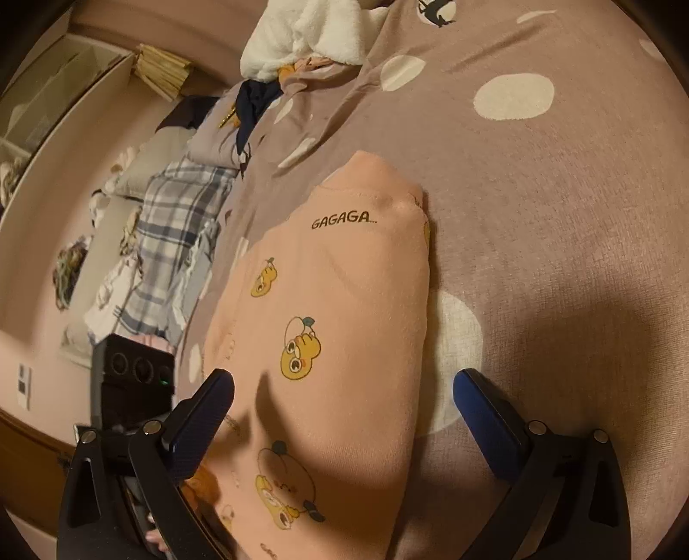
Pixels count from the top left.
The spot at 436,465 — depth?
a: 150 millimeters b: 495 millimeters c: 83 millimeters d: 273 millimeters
c
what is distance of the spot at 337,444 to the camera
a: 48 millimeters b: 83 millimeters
b
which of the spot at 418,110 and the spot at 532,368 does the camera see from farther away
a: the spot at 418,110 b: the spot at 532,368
a
